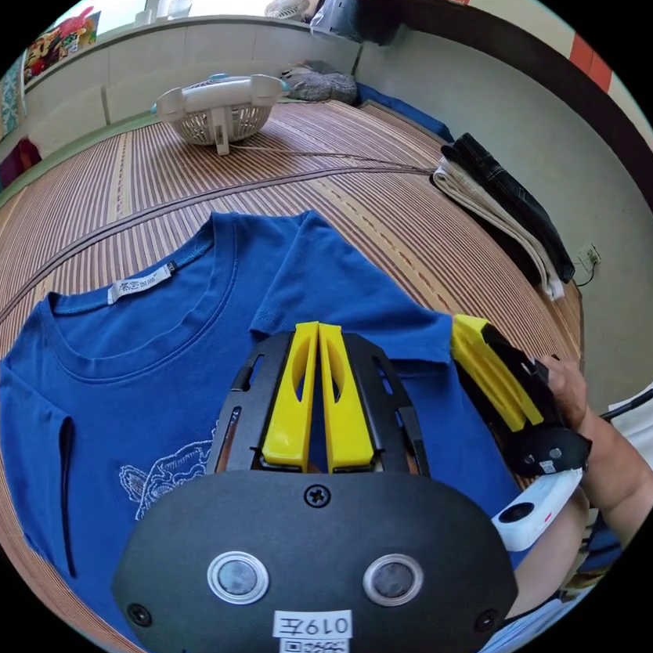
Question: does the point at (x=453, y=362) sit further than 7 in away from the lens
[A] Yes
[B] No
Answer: [A] Yes

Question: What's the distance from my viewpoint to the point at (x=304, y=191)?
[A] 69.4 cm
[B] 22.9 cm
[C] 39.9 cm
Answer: [C] 39.9 cm

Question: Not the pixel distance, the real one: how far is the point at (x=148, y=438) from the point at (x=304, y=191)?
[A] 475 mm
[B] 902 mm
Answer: [A] 475 mm

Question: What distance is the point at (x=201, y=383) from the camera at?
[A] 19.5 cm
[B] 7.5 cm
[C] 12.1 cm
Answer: [A] 19.5 cm

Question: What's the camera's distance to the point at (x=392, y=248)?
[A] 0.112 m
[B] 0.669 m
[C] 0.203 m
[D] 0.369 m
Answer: [D] 0.369 m

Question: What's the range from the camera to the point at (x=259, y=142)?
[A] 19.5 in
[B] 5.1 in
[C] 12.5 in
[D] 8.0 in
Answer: [A] 19.5 in

